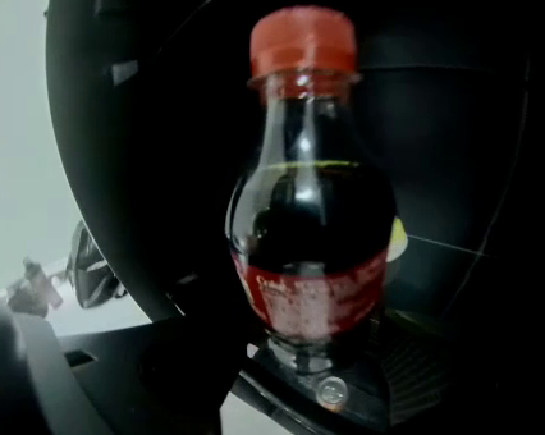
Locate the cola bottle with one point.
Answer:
(311,210)
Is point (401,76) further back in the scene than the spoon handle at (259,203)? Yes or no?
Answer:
I'd need a view that shows the spoon handle, and this one doesn't.
